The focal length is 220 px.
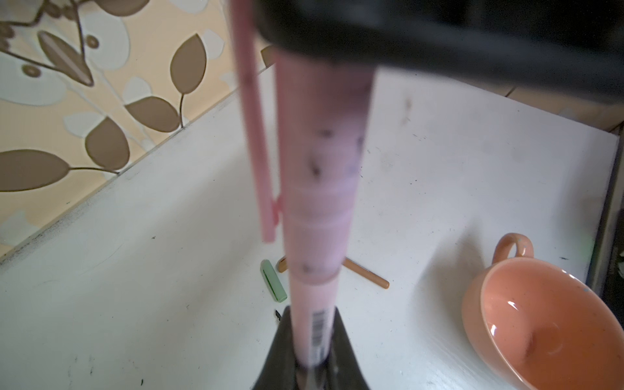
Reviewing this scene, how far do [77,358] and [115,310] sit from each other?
0.195 feet

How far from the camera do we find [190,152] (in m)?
0.457

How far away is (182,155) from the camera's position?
456 millimetres

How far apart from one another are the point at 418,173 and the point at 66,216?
650mm

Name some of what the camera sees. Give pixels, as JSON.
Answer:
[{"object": "pale pink pen", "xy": [315, 304]}, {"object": "pink pen cap", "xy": [321, 169]}]

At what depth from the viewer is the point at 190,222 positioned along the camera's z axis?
374mm

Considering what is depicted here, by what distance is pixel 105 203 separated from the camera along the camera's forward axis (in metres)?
0.411

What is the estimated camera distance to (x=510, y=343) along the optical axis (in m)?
0.253

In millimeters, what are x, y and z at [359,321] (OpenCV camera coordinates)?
(61, 154, 281)

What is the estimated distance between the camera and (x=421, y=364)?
0.254 m

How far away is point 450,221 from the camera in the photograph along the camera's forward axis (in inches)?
13.20

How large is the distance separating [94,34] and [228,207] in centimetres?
33.4

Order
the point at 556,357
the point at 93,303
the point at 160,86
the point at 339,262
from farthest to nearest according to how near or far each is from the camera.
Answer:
the point at 160,86, the point at 93,303, the point at 556,357, the point at 339,262

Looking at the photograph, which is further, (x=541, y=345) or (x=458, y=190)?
(x=458, y=190)

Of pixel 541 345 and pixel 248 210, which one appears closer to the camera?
pixel 541 345

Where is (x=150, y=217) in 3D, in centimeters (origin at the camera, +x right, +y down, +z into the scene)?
(-28.6, 3.9, 38.7)

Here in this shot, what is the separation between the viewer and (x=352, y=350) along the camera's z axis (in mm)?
69

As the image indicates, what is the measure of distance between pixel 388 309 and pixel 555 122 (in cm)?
47.1
